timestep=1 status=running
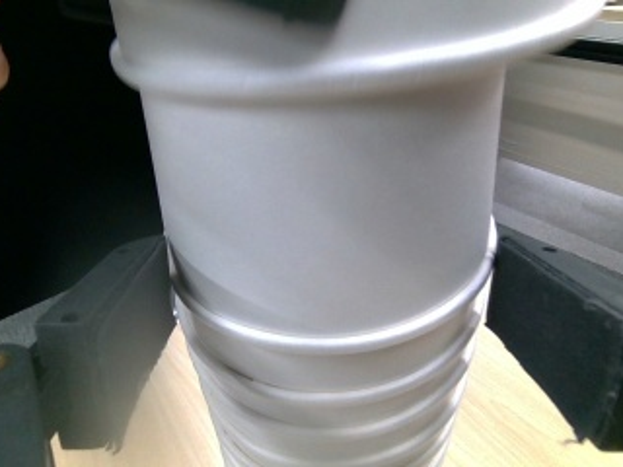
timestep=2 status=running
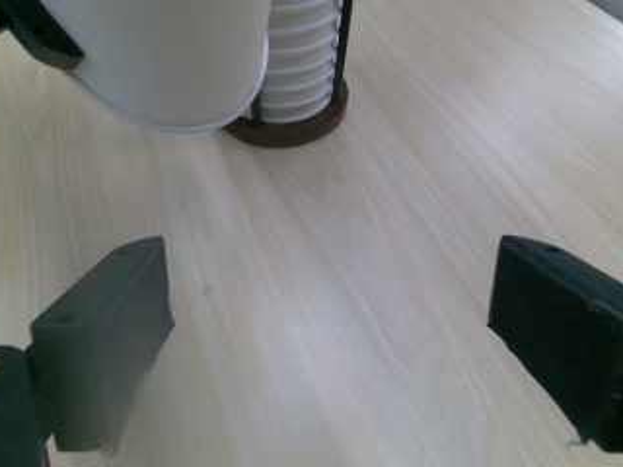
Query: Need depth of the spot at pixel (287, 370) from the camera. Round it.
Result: Estimated at 22 cm.
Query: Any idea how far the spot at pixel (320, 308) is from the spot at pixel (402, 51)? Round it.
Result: roughly 26 cm
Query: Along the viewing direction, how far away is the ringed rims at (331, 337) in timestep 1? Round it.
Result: Somewhere near 8 cm.
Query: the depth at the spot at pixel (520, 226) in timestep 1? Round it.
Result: Looks like 157 cm.
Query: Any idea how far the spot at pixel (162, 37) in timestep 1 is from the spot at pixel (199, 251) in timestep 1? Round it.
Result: approx 4 cm
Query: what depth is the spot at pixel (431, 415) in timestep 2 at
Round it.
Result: The camera is 21 cm from the spot at pixel (431, 415) in timestep 2.
